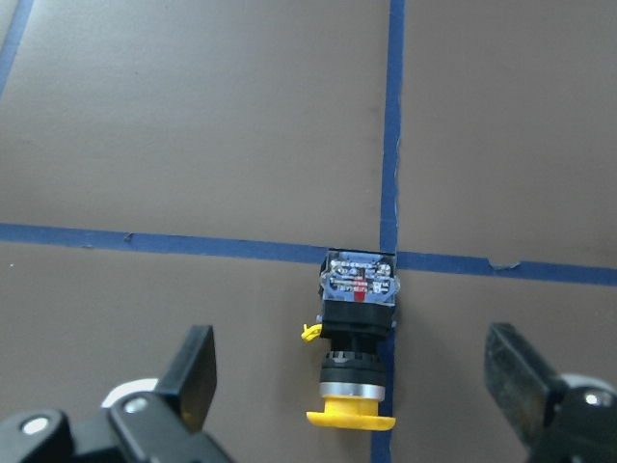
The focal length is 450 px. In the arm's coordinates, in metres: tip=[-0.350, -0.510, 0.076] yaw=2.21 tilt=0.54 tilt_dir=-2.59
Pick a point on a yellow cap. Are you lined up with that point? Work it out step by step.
Yellow cap: at (343, 412)
Where the gripper would land: (340, 348)
Gap right in the image ≈ 0.001 m
Gap up in the image ≈ -0.026 m
Image right, in the arm's axes = (cos(yaw), sin(yaw)) = (cos(2.21), sin(2.21)) = (-0.597, 0.803)
Image up, in the arm's axes = (-sin(yaw), cos(yaw)) = (-0.803, -0.597)
Move = gap right · image right + gap up · image up = 0.001 · (-0.597, 0.803) + (-0.026) · (-0.803, -0.597) = (0.020, 0.016) m
New position = tip + move = (-0.350, -0.510) + (0.020, 0.016) = (-0.330, -0.494) m
Length of the move = √(0.020² + 0.016²) = 0.026 m
Lined up (within 0.02 m)? 0.026 ≥ 0.02, so no
